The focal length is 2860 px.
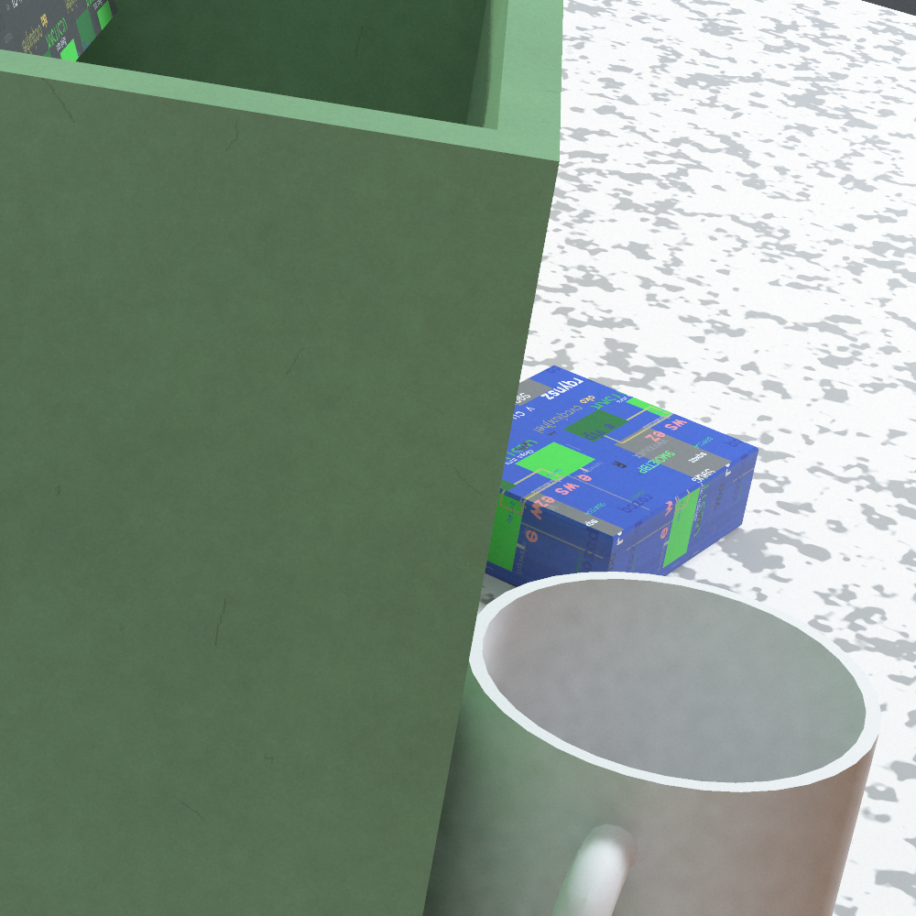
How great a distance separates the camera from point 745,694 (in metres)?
0.591

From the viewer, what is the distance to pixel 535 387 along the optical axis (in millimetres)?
806

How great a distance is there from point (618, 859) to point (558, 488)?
24.7 centimetres

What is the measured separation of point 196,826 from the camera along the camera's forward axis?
446 mm

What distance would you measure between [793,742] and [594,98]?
57.8cm

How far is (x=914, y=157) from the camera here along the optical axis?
1.124 metres

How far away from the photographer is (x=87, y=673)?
0.435 meters

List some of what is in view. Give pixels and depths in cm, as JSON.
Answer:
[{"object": "box", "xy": [610, 484], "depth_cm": 75.7}]

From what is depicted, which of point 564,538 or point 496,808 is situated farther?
point 564,538

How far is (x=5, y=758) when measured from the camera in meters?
0.442

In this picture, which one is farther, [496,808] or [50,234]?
[496,808]

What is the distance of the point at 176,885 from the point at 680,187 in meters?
0.635

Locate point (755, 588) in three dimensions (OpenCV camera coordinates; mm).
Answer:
(80, 35, 772)

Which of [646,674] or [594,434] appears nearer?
[646,674]

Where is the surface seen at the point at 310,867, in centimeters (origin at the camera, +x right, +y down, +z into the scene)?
(-2.3, 6.4, 44.8)

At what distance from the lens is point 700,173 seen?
1.067m

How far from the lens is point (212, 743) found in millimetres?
439

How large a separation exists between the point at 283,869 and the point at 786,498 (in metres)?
0.400
